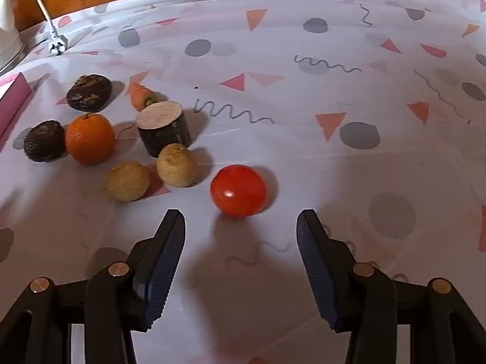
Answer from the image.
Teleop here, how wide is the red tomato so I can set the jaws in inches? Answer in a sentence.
The true width of the red tomato is 1.2 inches.

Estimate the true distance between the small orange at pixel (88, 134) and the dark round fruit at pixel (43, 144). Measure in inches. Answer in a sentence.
The straight-line distance between the small orange at pixel (88, 134) and the dark round fruit at pixel (43, 144) is 2.2 inches.

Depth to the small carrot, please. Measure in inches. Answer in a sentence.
Measured from the camera, the small carrot is 8.8 inches away.

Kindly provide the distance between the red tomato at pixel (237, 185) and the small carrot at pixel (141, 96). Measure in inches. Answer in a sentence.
The segment joining the red tomato at pixel (237, 185) and the small carrot at pixel (141, 96) has a length of 5.1 inches.

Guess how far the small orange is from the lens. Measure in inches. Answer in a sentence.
Along the camera's viewing axis, the small orange is 6.9 inches out.

